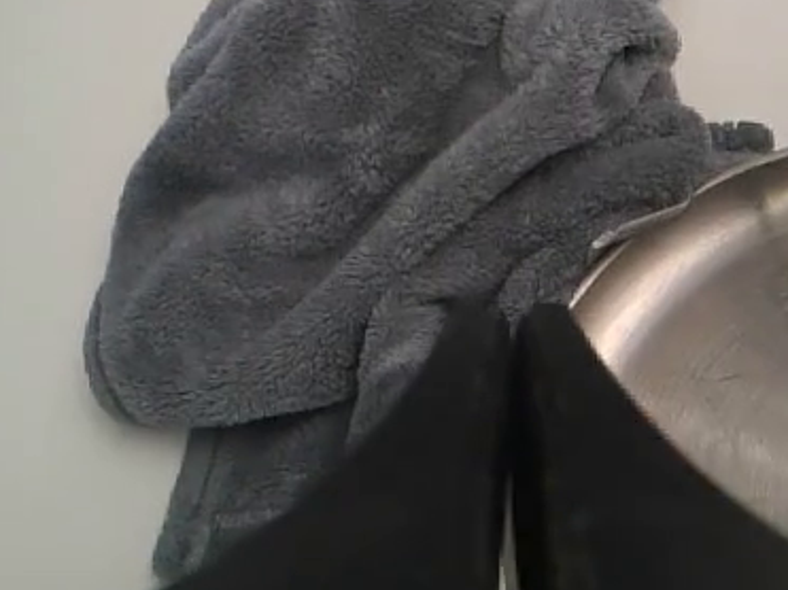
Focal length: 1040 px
Q: What lateral offset do the fingertips have to make up to be aligned with the towel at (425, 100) in cm?
A: Relative to the jaws, the side-to-side position of the towel is 2.4 cm left.
Q: Range to the towel in cm?
A: The camera depth at the towel is 36.8 cm.
